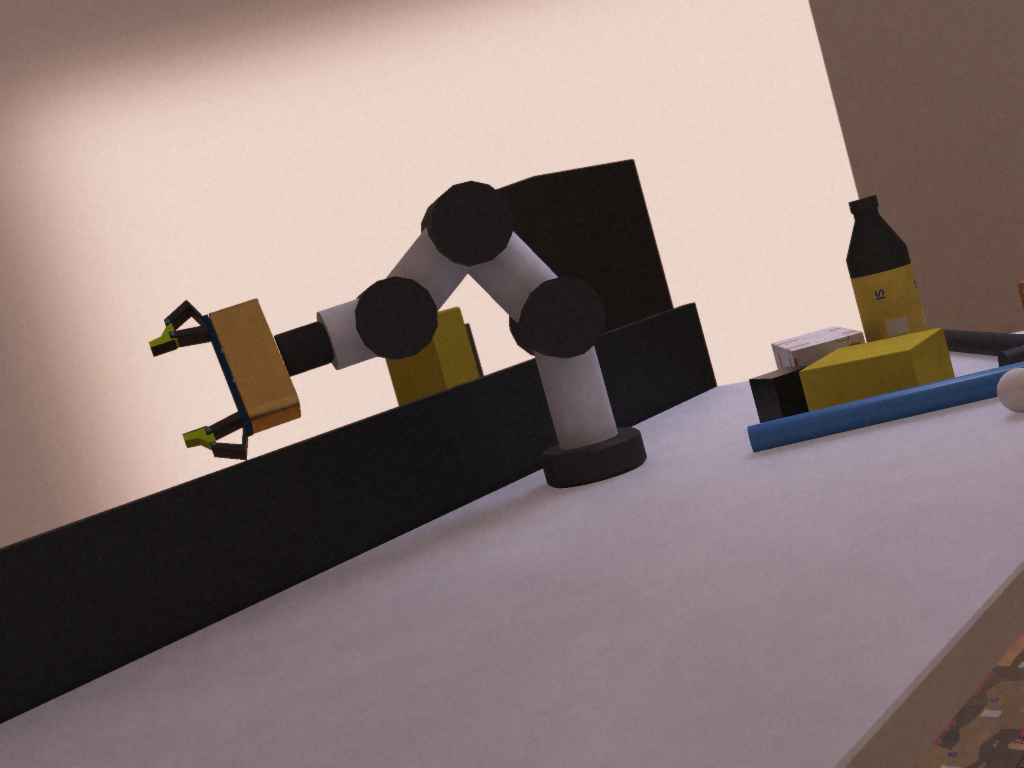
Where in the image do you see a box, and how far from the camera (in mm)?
[877,369], 1169 mm

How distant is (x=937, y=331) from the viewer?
122.7cm

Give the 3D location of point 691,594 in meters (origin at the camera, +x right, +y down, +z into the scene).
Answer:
(0.109, 0.127, 0.750)

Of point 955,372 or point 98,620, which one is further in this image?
point 955,372

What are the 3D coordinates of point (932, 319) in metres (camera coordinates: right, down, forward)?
(1.936, -0.297, 5.698)

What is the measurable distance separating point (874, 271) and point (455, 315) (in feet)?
3.912

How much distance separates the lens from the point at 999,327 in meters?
5.214

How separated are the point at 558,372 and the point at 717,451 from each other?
0.574 ft

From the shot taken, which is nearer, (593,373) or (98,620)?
(98,620)

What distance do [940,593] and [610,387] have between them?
922mm

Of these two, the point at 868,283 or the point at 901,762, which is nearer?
the point at 901,762

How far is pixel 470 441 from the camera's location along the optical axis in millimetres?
1339

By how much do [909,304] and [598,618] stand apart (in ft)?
2.306

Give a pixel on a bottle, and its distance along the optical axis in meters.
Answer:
(882, 276), 1.305 meters

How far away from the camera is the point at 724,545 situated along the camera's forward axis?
84.3 centimetres

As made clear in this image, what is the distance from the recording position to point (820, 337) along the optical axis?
135.9 centimetres

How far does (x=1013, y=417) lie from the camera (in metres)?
0.991

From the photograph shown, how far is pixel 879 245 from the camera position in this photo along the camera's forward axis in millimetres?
1305

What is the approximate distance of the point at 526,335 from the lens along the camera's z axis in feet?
4.033
